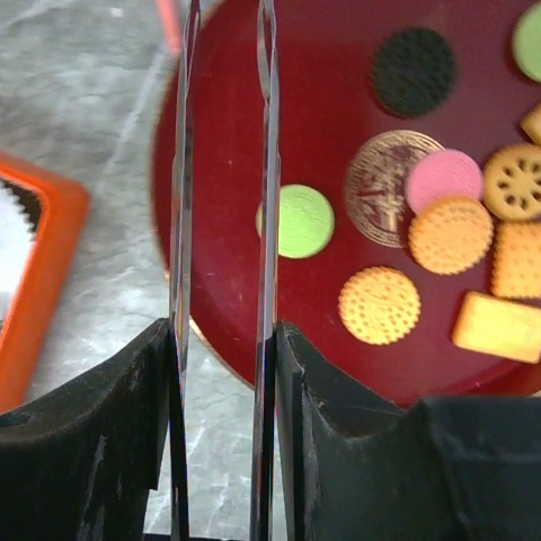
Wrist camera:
If this photo were mirrored left-to-right, would the black cookie @ (413, 64) then appear to the left of the green cookie @ (307, 216)?
yes
To fix the centring error on the black cookie @ (413, 64), should the camera be rotated right or left?
right
